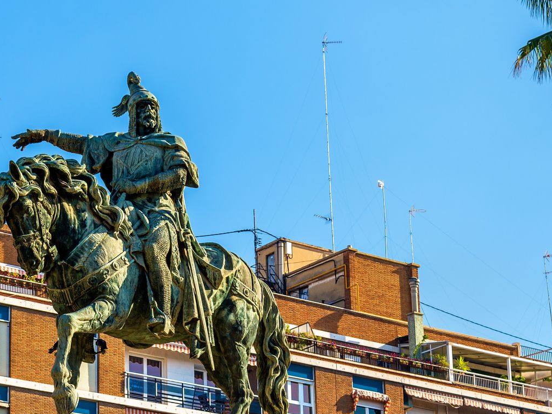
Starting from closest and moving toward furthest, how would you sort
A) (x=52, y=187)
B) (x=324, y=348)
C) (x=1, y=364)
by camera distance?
(x=52, y=187) < (x=1, y=364) < (x=324, y=348)

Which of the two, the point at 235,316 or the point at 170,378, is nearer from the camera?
the point at 235,316

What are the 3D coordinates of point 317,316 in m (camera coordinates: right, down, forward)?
(1.87, 4.91, 74.29)

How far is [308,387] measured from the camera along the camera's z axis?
68.3 meters

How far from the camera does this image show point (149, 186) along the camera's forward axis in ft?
59.5

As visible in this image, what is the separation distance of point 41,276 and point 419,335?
2566 centimetres

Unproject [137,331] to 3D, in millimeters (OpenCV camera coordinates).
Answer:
(-1470, 1326, 17614)

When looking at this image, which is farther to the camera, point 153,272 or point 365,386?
point 365,386

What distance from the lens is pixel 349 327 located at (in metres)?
75.4

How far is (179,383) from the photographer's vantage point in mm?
64669

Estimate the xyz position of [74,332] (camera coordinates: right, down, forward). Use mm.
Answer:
(-2009, 1250, 16448)

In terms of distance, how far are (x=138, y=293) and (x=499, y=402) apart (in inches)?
2332

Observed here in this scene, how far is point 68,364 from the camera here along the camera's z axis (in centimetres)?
1648

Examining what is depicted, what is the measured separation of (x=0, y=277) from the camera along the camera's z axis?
59.9 meters

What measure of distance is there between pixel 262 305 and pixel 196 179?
1769 millimetres

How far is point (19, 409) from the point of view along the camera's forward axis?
59.1m

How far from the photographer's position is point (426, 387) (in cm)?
7257

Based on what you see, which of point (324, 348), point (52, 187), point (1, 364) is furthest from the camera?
point (324, 348)

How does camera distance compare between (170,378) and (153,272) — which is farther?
(170,378)

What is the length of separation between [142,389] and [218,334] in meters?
45.4

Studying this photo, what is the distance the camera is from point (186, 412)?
210ft

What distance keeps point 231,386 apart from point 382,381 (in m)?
53.3

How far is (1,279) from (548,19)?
2629 cm
